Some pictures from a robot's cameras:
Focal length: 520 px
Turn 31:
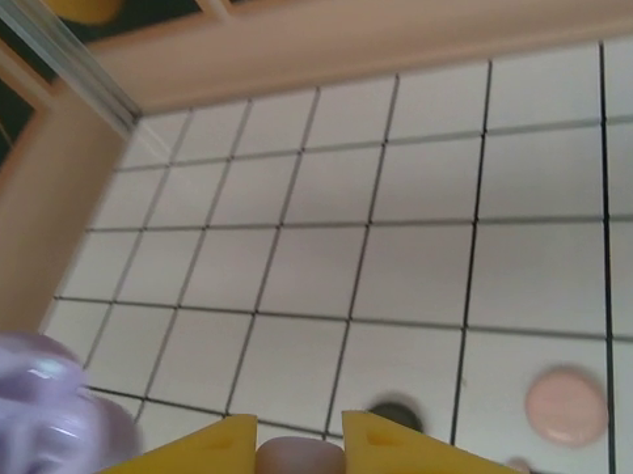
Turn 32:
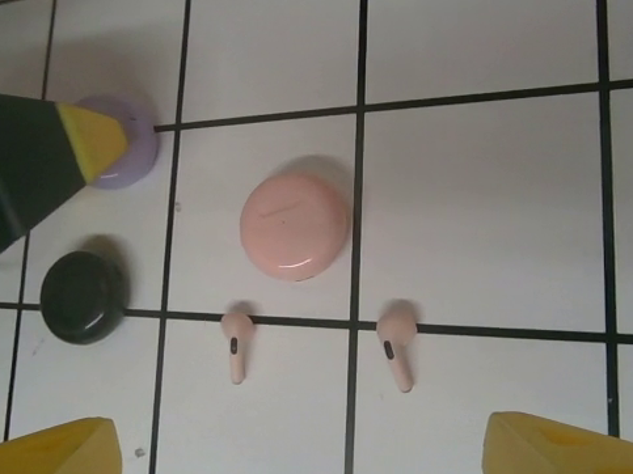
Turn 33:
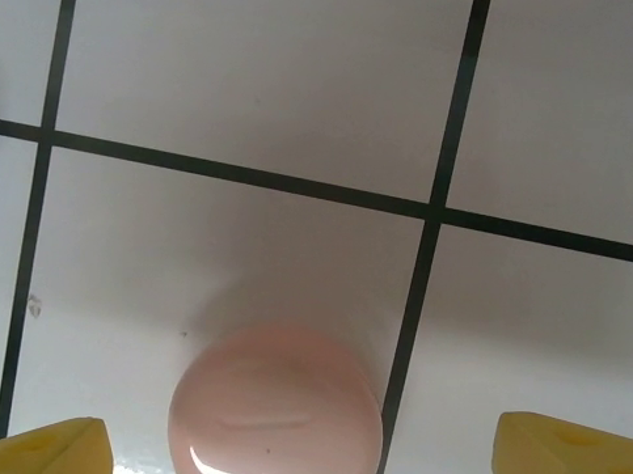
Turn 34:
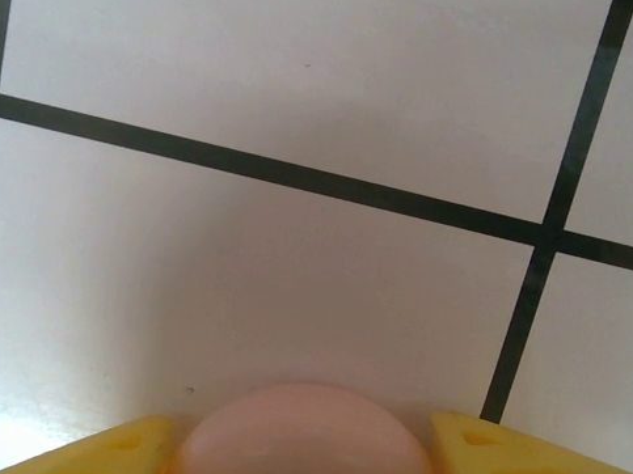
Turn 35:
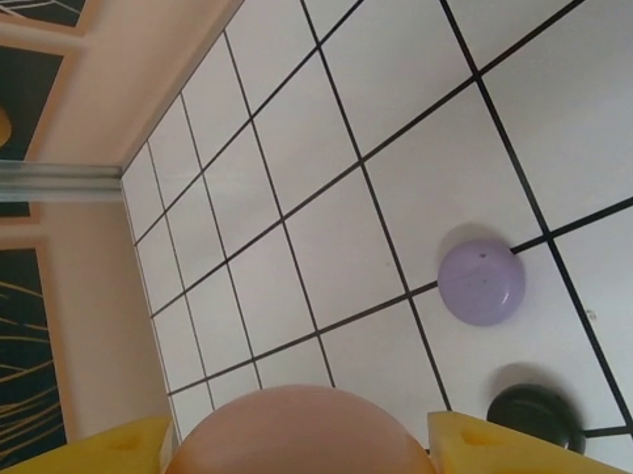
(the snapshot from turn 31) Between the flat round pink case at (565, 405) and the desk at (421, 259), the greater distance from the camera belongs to the desk.
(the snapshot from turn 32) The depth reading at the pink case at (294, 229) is 8.9 inches.
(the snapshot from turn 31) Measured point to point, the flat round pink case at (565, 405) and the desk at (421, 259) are 6.6 inches apart.
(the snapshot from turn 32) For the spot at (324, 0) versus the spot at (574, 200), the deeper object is the spot at (324, 0).
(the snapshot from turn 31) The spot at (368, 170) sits 21.4 inches from the camera.
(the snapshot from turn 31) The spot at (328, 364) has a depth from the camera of 17.6 inches.
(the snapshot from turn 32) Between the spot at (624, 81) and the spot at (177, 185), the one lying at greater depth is the spot at (177, 185).
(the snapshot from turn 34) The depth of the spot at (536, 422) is 3.8 inches.
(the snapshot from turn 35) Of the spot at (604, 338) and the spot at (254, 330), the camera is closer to the spot at (604, 338).
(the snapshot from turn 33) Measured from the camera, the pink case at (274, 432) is 4.3 inches away.
